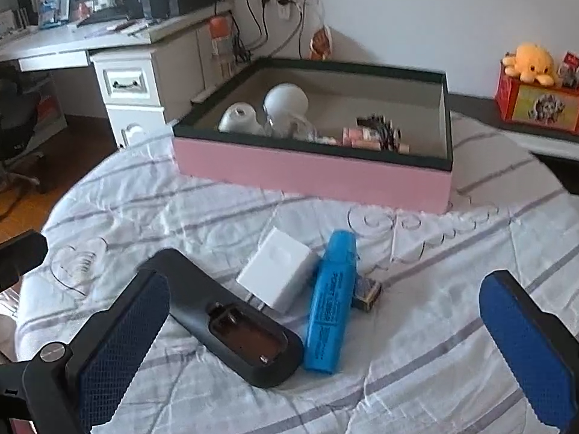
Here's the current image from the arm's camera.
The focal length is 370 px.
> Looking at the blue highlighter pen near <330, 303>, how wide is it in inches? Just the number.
1.0
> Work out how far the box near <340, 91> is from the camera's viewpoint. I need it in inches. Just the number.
20.8
